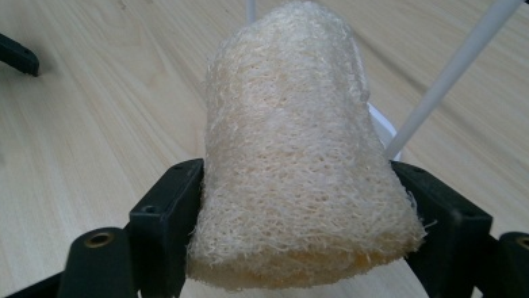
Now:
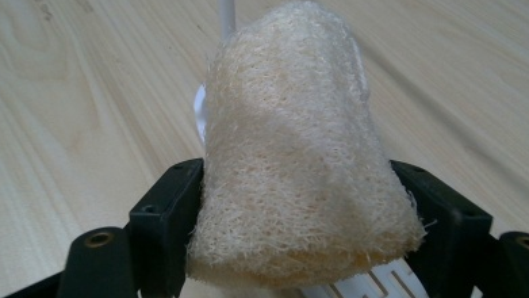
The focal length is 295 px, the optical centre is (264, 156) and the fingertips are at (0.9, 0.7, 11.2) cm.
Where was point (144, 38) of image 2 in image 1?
[189, 19]
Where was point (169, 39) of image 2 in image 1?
[206, 19]
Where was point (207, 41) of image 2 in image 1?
[233, 20]
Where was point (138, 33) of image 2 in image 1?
[185, 15]
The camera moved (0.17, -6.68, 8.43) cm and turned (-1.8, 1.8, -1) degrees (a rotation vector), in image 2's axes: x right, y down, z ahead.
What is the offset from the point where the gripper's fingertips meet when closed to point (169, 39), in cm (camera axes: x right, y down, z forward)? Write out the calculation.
Same point in image 1: (206, 19)
Lens distortion: small
With the camera's turn undone = (206, 19) rotated by (1.8, -1.8, 1) degrees = (198, 5)
Parallax in y = 5 − 39 = -34 px
Pixels from centre = 5 − 156 = -151 px
Depth = (focal length × move down − pixels from centre × move ahead) ÷ parallax = (295 × (-6.68) − (-151) × 8.43) ÷ (-34) = (-1970.6 − (-1272.93)) ÷ (-34) = -697.67 ÷ (-34) = 20.5 cm
Right of the camera = (x − centre x) × depth ÷ focal length = (169 − 264) × 20.5 ÷ 295 = -6.6 cm
Down from the camera = (y − centre y) × depth ÷ focal length = (39 − 156) × 20.5 ÷ 295 = -8.1 cm
From the fingertips = (right, down, depth) − fingertips = (-6.6, -8.1, 20.5) − (0.9, 0.7, 11.2) = (-7.5, -8.8, 9.3) cm
Between the fingers? no
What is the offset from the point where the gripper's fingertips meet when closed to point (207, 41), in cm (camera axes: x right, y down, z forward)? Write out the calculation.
Same point in image 1: (233, 20)
Lens distortion: small
With the camera's turn undone = (233, 20) rotated by (1.8, -1.8, 1) degrees = (226, 7)
Parallax in y = 7 − 41 = -34 px
Pixels from centre = 7 − 156 = -149 px
Depth = (focal length × move down − pixels from centre × move ahead) ÷ parallax = (295 × (-6.68) − (-149) × 8.43) ÷ (-34) = (-1970.6 − (-1256.07)) ÷ (-34) = -714.53 ÷ (-34) = 21.0 cm
Right of the camera = (x − centre x) × depth ÷ focal length = (207 − 264) × 21.0 ÷ 295 = -4.1 cm
Down from the camera = (y − centre y) × depth ÷ focal length = (41 − 156) × 21.0 ÷ 295 = -8.2 cm
From the fingertips = (right, down, depth) − fingertips = (-4.1, -8.2, 21.0) − (0.9, 0.7, 11.2) = (-5.0, -8.9, 9.8) cm
Between the fingers? no
